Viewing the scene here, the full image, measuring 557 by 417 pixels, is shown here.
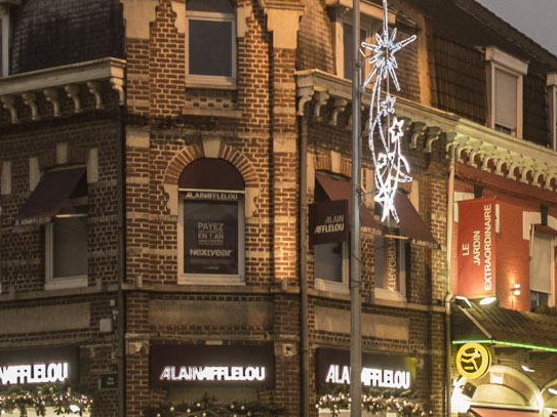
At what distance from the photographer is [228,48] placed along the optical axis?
1144 inches

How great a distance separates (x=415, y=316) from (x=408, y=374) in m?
1.14

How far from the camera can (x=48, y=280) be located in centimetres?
2924

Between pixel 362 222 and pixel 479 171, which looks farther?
pixel 479 171

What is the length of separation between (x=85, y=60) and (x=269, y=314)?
491cm

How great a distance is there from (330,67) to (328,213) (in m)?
2.80

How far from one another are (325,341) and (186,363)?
2.46 metres

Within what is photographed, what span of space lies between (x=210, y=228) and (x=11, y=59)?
183 inches

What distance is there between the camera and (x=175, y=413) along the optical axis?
27965mm

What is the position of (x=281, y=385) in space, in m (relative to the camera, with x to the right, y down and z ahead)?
(0.06, 2.78, 28.37)

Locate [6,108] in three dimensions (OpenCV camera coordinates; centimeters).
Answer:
(-434, -163, 2977)

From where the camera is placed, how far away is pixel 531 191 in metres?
34.6

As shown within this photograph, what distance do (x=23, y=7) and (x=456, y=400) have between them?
10.1 m

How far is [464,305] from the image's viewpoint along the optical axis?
104ft

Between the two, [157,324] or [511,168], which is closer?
[157,324]

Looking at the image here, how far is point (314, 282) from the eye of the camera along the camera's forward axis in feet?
95.1

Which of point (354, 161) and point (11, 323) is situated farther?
point (11, 323)

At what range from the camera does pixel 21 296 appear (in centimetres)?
2943

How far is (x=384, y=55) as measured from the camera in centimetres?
2938

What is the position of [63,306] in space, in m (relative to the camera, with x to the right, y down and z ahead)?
(-3.34, 1.54, 28.89)

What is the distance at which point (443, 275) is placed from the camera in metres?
31.8
